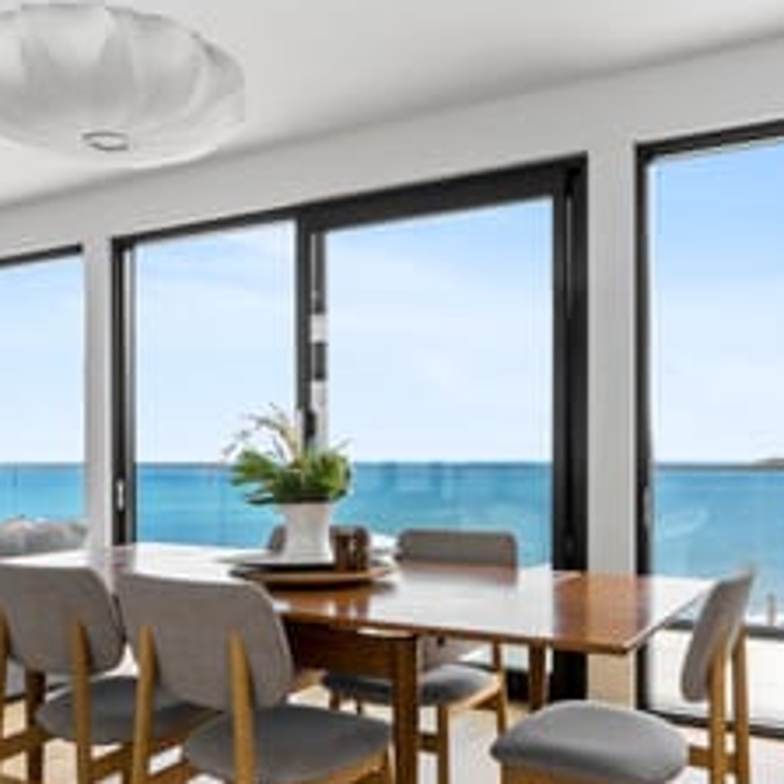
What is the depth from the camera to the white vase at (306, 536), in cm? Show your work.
Opposite edges: (306, 502), (306, 563)
True span across the view ≈ 15.5 cm
Span in pixels = 563 - 502 = 61 px
Focal length ≈ 850 px
Distance = focal length × true span / span in pixels = 850 × 15.5 / 61 = 216.0 cm
